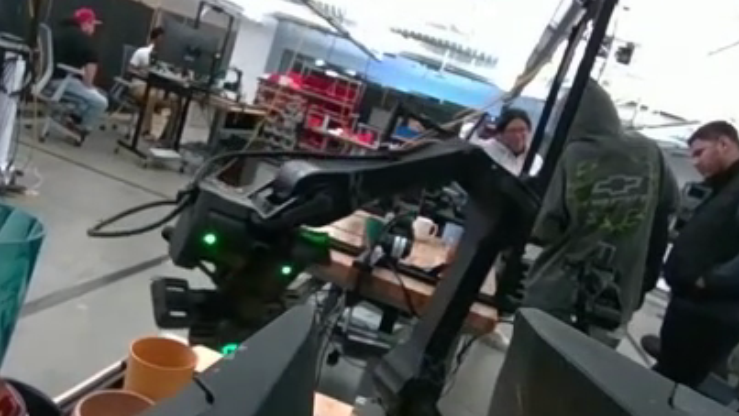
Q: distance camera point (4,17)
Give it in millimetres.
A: Looking through the camera, point (4,17) is about 3896 mm away.
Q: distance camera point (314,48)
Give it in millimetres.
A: Looking through the camera, point (314,48) is about 5687 mm away.
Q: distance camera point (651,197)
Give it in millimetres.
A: Looking through the camera, point (651,197) is about 1686 mm away.
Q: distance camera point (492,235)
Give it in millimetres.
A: Looking through the camera, point (492,235) is about 639 mm away.
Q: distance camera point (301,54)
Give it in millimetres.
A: Looking through the camera, point (301,54) is about 5715 mm away.
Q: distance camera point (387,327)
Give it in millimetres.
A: Looking through the camera, point (387,327) is about 2893 mm away.
